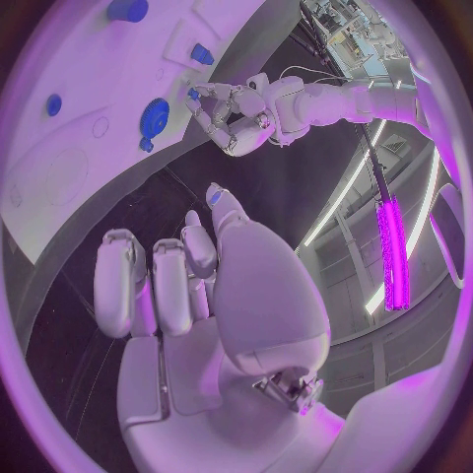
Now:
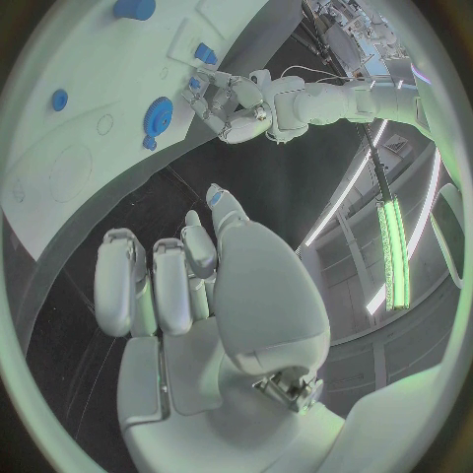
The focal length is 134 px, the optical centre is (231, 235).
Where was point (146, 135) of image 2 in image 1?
[142, 137]
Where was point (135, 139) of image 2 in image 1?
[131, 141]
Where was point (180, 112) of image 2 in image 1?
[177, 113]
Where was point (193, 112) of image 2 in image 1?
[190, 113]
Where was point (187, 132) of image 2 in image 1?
[184, 133]
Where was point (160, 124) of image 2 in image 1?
[156, 126]
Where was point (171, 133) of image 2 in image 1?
[168, 134]
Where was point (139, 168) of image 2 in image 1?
[136, 170]
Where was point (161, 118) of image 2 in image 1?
[157, 120]
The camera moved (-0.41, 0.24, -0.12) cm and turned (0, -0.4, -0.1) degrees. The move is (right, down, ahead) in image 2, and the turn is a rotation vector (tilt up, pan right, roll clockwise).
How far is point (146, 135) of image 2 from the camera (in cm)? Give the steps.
In image 1: (142, 137)
Lens distortion: too large to triangulate
Depth by eye ≈ 19.1 cm
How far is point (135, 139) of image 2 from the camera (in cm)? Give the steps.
In image 1: (131, 141)
Lens distortion: too large to triangulate
Depth by eye ≈ 17.1 cm
